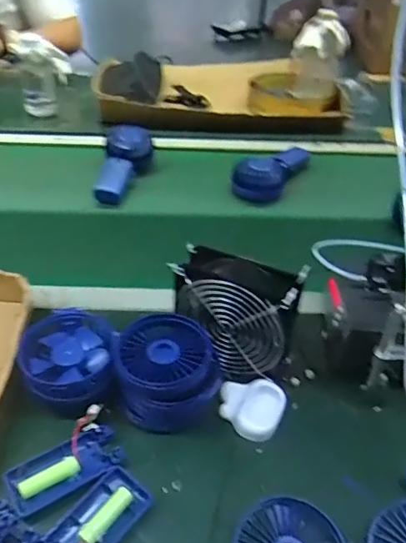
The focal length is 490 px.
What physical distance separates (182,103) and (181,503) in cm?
85.3

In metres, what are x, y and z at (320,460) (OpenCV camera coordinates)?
(0.108, 0.173, 0.449)

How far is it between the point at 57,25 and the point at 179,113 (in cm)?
57.3

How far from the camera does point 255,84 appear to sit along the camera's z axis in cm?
103.4

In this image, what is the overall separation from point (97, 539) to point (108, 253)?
486mm

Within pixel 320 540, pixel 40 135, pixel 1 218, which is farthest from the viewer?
pixel 40 135

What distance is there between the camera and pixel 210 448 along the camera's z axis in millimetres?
448

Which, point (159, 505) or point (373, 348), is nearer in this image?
point (159, 505)

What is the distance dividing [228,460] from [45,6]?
1.228 metres

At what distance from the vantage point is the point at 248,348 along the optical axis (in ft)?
1.576

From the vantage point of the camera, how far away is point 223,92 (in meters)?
1.068

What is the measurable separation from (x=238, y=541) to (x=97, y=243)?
0.521 metres

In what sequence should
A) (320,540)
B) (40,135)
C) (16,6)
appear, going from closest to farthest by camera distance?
1. (320,540)
2. (40,135)
3. (16,6)

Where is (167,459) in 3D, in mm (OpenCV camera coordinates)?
(-32, 170, 439)

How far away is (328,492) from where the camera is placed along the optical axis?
1.351 ft

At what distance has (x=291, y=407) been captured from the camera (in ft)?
1.576

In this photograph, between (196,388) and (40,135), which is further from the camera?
(40,135)

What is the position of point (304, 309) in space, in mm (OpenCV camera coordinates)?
(124, 47, 598)

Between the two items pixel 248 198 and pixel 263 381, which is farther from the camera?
pixel 248 198

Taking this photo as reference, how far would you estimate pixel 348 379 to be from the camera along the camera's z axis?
50.3cm

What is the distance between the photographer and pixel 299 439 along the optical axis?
460 mm

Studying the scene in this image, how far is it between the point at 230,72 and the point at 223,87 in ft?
0.137

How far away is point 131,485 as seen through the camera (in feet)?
1.329
